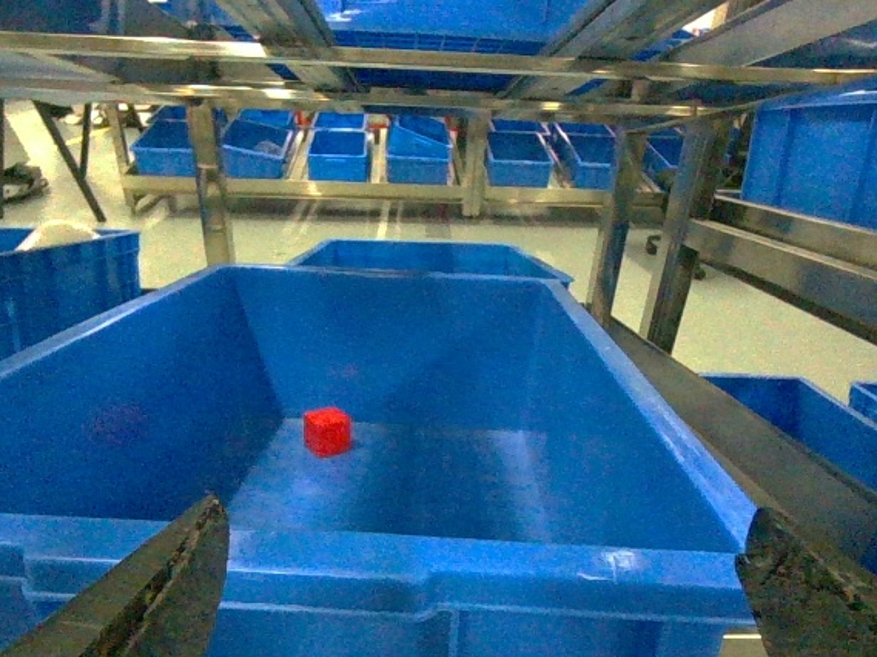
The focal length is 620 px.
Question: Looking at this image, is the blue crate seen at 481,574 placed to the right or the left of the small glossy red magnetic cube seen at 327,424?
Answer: right

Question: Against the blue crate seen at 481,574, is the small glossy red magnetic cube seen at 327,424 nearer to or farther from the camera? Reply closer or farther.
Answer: farther

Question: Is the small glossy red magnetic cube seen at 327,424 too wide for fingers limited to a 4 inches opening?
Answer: no

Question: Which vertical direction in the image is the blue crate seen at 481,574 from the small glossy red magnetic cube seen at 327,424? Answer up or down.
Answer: down

